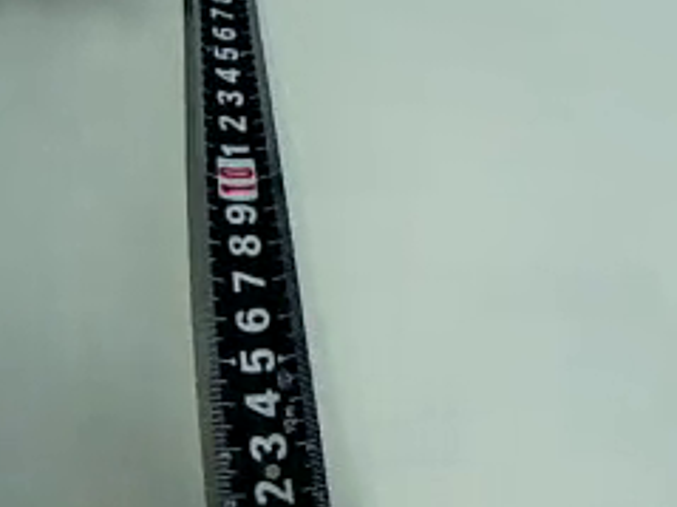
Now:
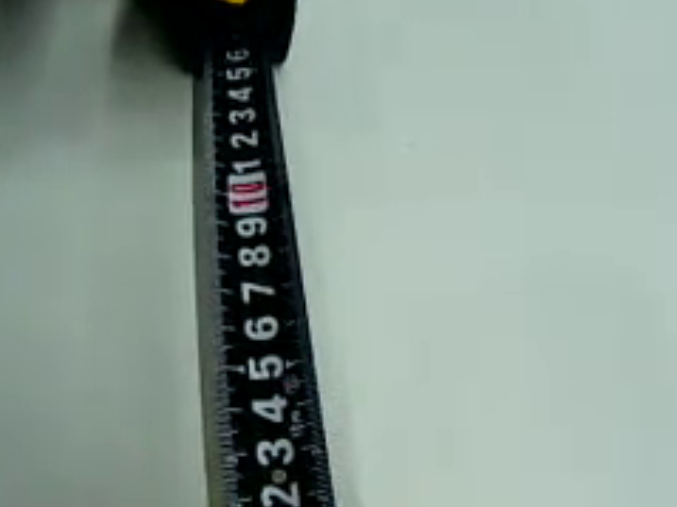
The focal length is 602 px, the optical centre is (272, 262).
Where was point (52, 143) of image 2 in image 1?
out of view
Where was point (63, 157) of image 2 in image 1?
[73, 6]
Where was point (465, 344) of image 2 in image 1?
[414, 111]
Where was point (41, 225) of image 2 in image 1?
[56, 53]
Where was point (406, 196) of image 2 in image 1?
[360, 12]
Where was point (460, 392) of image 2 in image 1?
[411, 145]
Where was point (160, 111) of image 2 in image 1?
out of view
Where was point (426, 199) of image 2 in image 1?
[377, 14]
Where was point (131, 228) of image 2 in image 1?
[132, 46]
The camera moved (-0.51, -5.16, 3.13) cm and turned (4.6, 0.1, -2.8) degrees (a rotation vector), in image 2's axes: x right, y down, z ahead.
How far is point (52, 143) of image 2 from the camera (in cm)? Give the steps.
Match in image 1: out of view, so can't triangulate
Depth by eye ≈ 18.9 cm
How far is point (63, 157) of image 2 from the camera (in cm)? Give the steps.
Match in image 1: (73, 6)
Lens distortion: too large to triangulate
Depth by eye ≈ 18.6 cm
